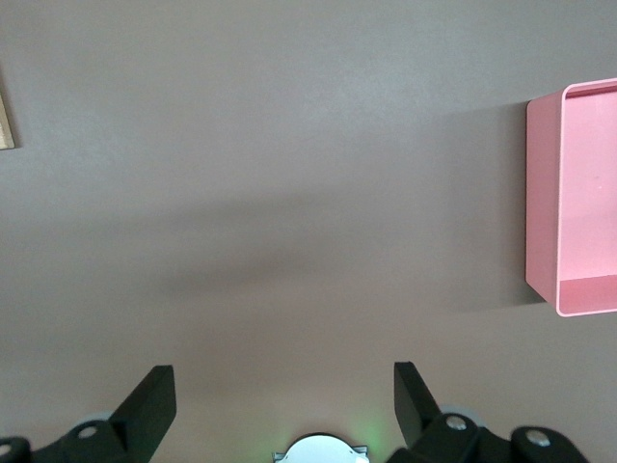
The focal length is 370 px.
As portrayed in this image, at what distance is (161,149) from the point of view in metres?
0.595

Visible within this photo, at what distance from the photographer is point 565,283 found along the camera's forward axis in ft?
2.016

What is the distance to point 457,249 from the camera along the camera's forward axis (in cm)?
62.1

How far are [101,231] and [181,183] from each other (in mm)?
166

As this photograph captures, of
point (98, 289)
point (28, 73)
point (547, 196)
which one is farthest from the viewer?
point (98, 289)

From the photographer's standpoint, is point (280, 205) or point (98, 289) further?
point (98, 289)

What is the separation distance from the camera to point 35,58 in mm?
567

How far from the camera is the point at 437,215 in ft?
1.997

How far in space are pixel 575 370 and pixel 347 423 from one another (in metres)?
0.427

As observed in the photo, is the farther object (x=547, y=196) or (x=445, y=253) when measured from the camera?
(x=445, y=253)

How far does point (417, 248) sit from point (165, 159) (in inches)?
17.25

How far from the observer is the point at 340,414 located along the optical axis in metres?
0.706

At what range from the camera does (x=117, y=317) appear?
67.1cm

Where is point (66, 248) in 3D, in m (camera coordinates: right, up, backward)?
(-0.424, -0.027, -0.641)

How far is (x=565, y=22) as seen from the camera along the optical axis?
535 millimetres

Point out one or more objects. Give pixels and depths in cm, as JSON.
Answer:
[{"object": "pink bin", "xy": [544, 192], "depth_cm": 53.9}]

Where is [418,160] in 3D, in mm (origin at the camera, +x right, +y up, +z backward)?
(171, 114, -589)

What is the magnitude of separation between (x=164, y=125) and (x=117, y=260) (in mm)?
248
